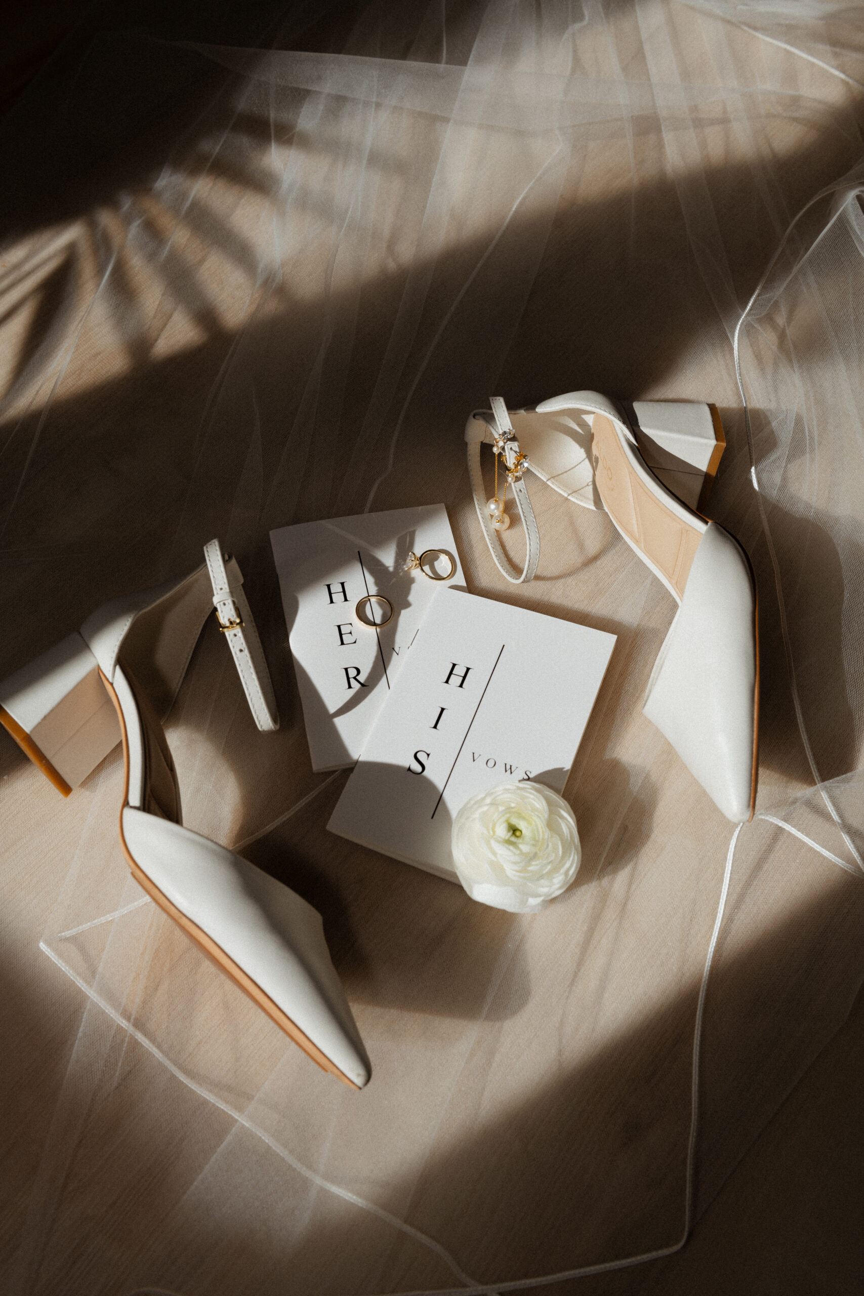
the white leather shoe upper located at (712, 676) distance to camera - 417mm
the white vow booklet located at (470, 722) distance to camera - 461mm
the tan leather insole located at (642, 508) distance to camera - 484mm
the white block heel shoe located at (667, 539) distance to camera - 473mm
